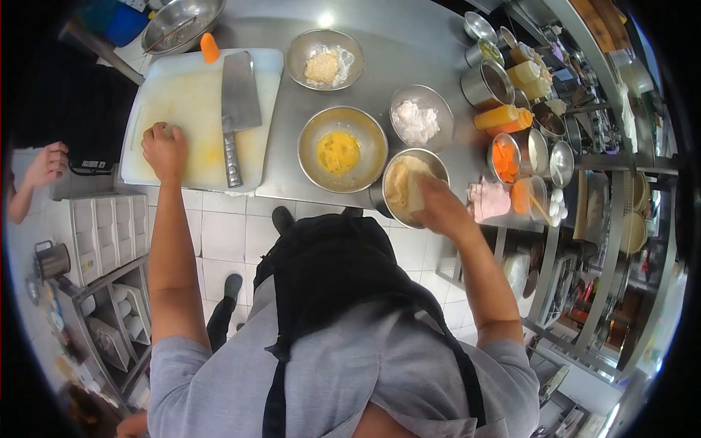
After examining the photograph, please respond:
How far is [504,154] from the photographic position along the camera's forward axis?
1.821 feet

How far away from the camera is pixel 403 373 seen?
0.16m

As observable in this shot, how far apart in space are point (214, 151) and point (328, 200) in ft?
0.88

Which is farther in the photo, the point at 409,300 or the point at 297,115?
the point at 297,115

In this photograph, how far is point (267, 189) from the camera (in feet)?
1.48

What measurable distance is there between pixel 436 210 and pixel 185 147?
19.43 inches

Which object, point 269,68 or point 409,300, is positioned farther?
point 269,68

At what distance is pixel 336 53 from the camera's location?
43.3 cm

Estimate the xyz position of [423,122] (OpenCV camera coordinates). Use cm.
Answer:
(17.6, -22.7, 49.2)

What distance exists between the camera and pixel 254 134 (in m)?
0.39

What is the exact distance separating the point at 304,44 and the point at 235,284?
1.34m

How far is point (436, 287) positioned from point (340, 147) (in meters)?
1.52

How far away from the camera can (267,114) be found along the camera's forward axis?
1.302 ft

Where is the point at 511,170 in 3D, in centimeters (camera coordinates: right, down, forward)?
(51.0, -14.5, 56.8)

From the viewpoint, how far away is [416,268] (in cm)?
156.5

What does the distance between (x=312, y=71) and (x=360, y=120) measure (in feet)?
0.56

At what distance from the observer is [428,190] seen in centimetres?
39.5

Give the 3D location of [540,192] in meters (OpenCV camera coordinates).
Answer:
(0.703, -0.086, 0.609)

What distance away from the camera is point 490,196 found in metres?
0.57

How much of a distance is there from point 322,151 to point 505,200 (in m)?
0.57
